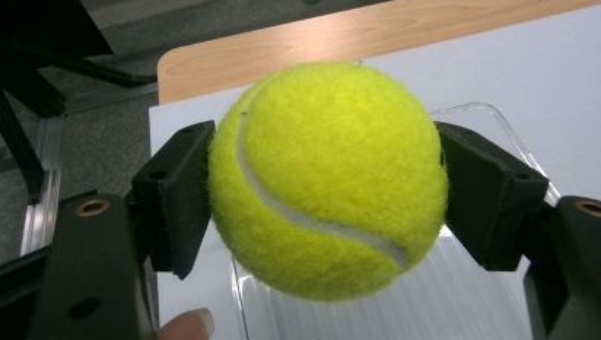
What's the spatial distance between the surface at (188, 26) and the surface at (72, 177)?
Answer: 0.783 m
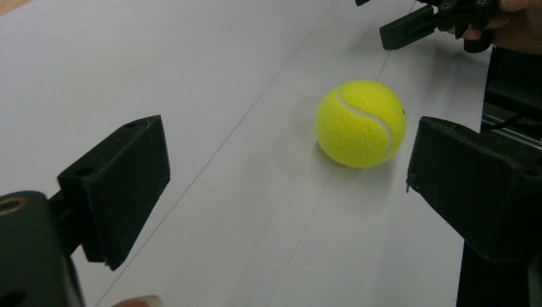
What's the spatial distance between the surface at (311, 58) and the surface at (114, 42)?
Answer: 0.212 m
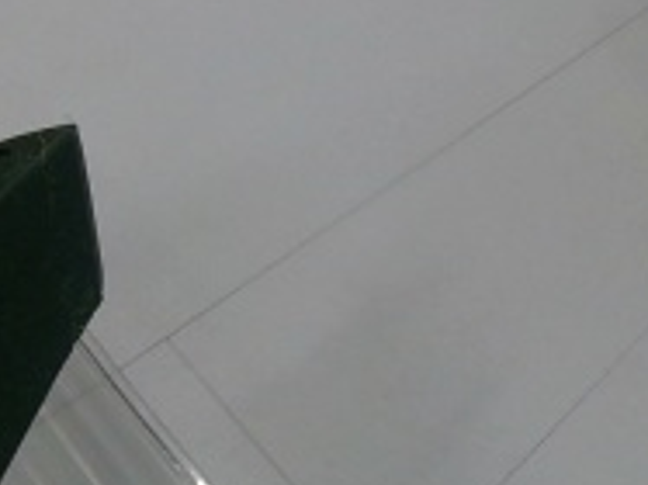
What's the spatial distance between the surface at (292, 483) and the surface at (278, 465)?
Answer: 0.006 m
